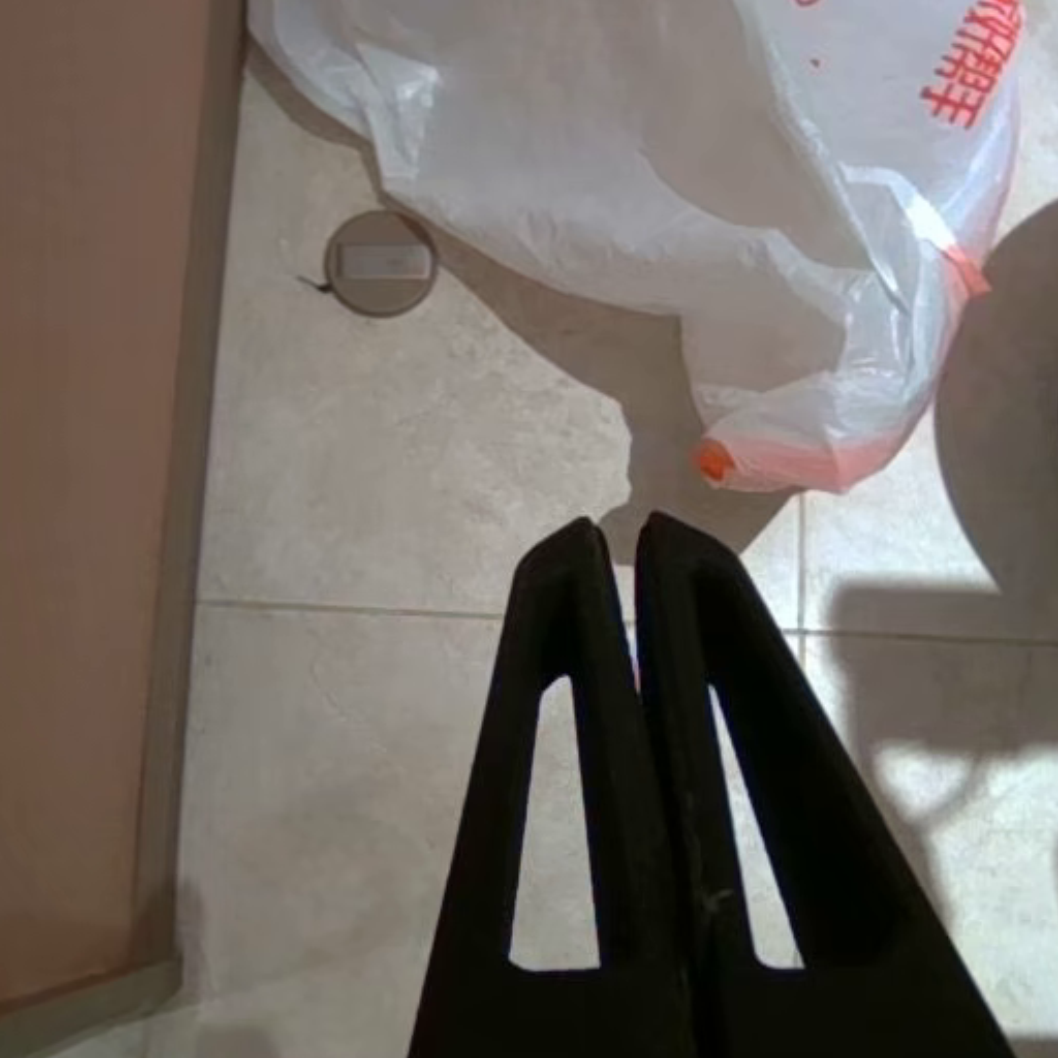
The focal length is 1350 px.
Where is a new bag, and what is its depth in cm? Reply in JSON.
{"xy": [627, 91], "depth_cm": 58.3}
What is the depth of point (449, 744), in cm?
65.5
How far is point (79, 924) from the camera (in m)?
0.52
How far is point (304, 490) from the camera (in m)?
0.68
